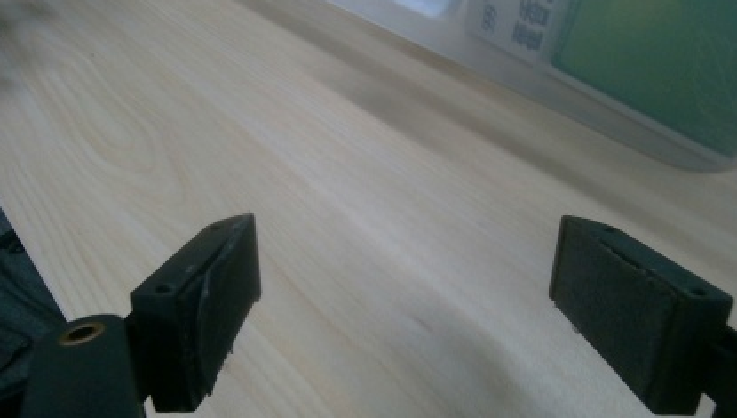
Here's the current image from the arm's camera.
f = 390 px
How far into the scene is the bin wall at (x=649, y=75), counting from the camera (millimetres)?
156
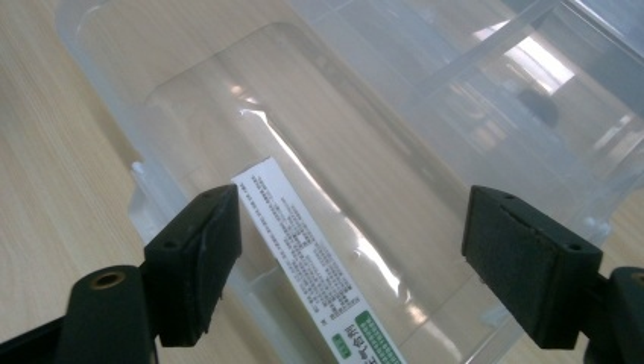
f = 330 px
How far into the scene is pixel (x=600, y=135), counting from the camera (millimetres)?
308
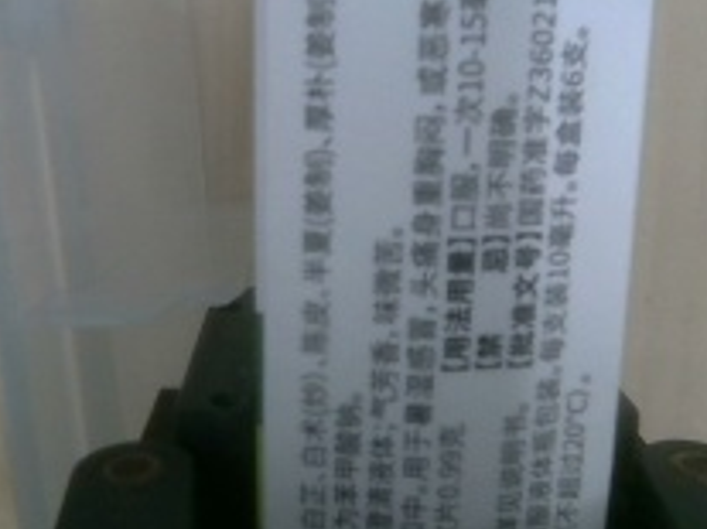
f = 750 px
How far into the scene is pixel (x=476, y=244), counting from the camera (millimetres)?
63
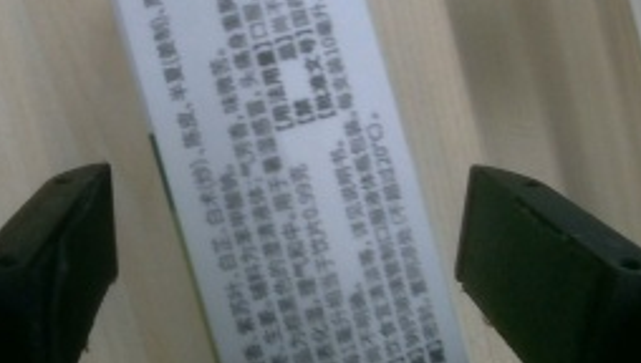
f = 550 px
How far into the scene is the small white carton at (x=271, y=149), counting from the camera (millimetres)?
57
